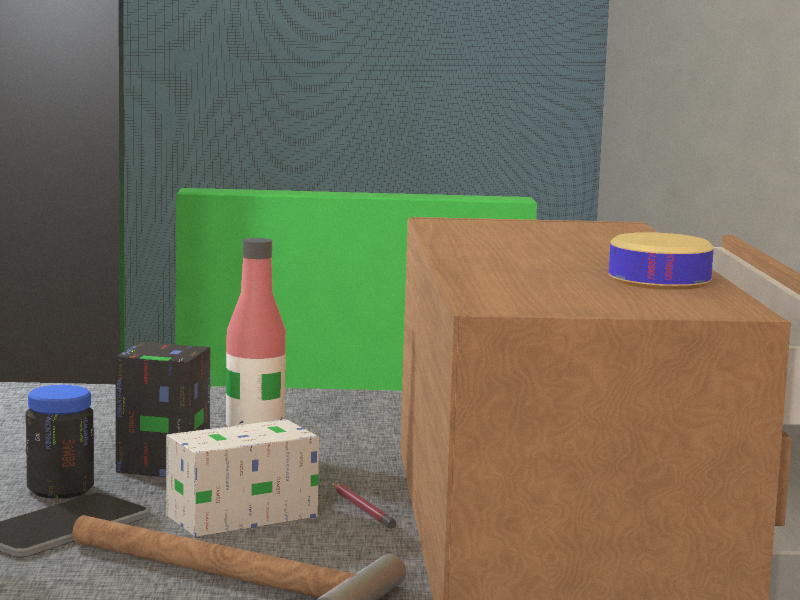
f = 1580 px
- How far is it from the box located at (x=158, y=402) over to the jar located at (x=59, y=441)?
- approximately 0.4 ft
- Estimate the camera's range to the box located at (x=158, y=402).
- approximately 5.1 ft
- Let me know the depth of the jar located at (x=59, y=441).
- approximately 4.9 ft
- For the log: distance between the can located at (x=661, y=260) and the phone located at (x=61, y=523)?
- approximately 1.9 ft
